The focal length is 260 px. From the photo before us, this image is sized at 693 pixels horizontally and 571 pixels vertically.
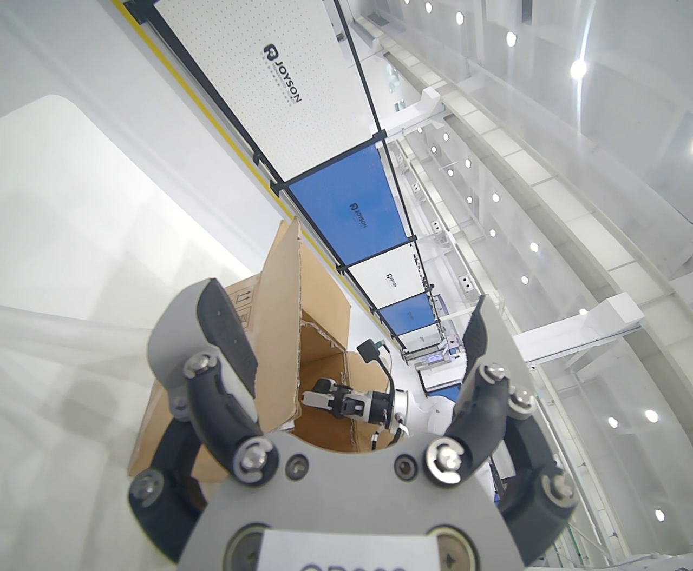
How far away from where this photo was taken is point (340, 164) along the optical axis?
2.44 m

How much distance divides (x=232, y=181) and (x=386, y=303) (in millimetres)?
3240

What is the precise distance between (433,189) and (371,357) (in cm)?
772.8

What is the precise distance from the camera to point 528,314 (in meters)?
5.69

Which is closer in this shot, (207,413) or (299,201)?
(207,413)

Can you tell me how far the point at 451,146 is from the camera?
268.59 inches

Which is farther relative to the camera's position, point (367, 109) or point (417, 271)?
point (417, 271)

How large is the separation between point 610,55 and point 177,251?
542.6 cm

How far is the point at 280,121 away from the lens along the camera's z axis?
6.798 ft

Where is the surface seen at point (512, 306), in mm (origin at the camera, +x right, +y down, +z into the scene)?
(3722, 472, 5910)

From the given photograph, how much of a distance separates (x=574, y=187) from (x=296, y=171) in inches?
197.58

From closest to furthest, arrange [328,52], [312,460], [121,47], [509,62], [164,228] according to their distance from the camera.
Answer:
1. [312,460]
2. [164,228]
3. [121,47]
4. [328,52]
5. [509,62]

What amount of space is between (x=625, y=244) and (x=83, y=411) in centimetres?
605.3

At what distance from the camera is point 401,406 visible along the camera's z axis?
0.43 metres

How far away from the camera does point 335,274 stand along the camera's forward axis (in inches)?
138.08

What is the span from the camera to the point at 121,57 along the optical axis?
1291 mm

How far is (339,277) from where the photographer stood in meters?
3.60

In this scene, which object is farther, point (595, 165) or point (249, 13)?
point (595, 165)

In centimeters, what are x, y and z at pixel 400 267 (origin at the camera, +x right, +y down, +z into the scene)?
(74.1, -27.8, 386.5)

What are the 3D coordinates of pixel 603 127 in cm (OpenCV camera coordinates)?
(379.1, -239.7, 353.0)

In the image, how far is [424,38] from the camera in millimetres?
6474

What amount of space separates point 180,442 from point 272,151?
2584mm

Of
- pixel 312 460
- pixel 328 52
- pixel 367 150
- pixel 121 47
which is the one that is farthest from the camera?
pixel 367 150
